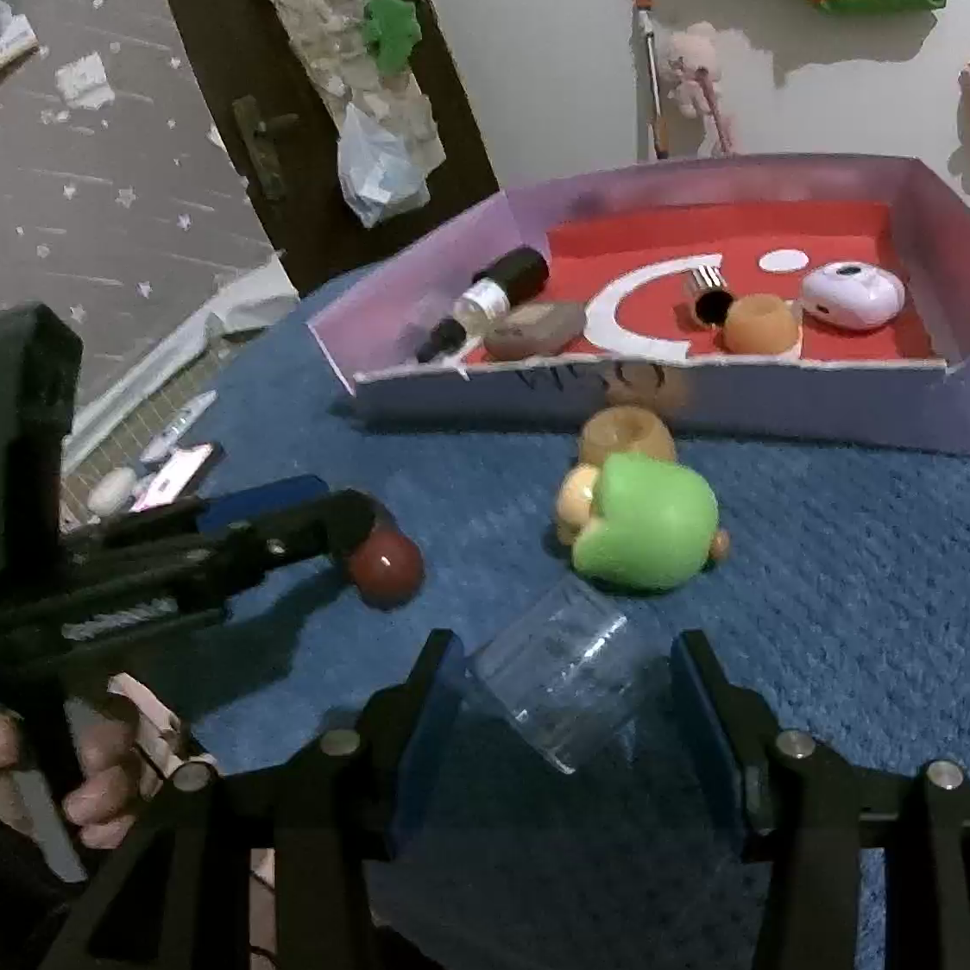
If the two were slid sideways, each keeping its distance from the camera, until they overlapped in the picture, which of the green toy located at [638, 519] or the white compact would be partly hidden?
Answer: The white compact
Which should a helper touch first if told to work through the objects from left to right in this photo, the green toy or the white compact?
Answer: The green toy
If a cord tied at the lens exactly reached the white compact, would it be too short for the green toy?
Answer: No
Seen from the camera, does reaching the white compact from its right put the hand between the green toy and the white compact?
Answer: No
